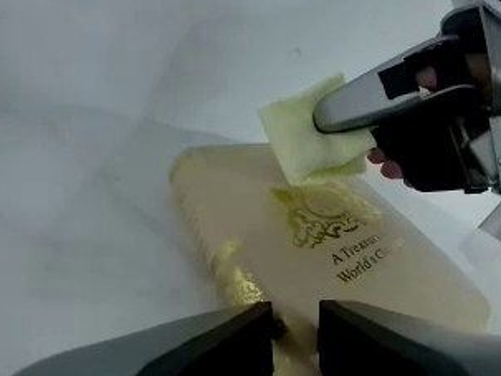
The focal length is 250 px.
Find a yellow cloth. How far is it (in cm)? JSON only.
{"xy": [310, 156], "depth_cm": 18.0}
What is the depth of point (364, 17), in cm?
24.9
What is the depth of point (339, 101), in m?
0.165
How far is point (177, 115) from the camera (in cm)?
25.6
